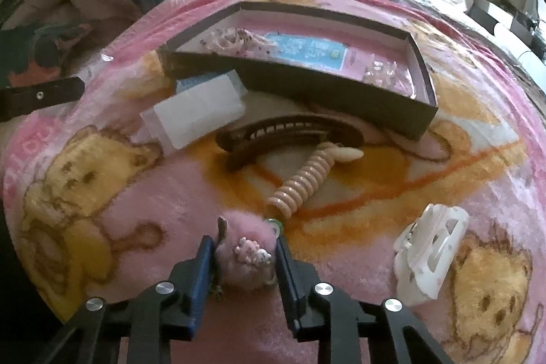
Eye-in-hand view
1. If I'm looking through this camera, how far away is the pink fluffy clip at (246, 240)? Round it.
11cm
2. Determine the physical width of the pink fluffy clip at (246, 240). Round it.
3cm
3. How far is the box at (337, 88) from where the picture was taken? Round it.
18cm
